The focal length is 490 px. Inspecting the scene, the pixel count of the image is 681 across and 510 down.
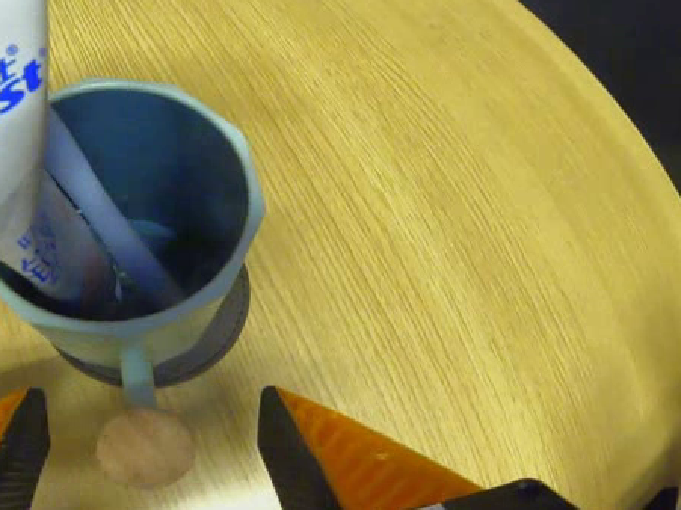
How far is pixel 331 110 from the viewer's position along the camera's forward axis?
31.7 centimetres

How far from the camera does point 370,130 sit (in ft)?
1.058

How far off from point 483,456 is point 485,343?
81 mm

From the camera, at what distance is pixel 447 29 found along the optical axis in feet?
1.305

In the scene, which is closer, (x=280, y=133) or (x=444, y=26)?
(x=280, y=133)

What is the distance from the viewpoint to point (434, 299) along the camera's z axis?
0.296 metres

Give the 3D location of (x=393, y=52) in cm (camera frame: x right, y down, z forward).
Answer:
(5.4, -17.8, 35.8)

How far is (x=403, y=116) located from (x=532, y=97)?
6.28 inches

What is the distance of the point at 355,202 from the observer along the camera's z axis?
298 millimetres

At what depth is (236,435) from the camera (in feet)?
0.722

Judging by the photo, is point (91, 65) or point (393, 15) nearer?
point (91, 65)

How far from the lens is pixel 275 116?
29.7cm

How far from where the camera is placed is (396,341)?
0.277 m

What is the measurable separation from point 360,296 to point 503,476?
172 millimetres

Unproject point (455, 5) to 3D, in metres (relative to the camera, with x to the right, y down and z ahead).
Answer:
(0.139, -0.267, 0.419)
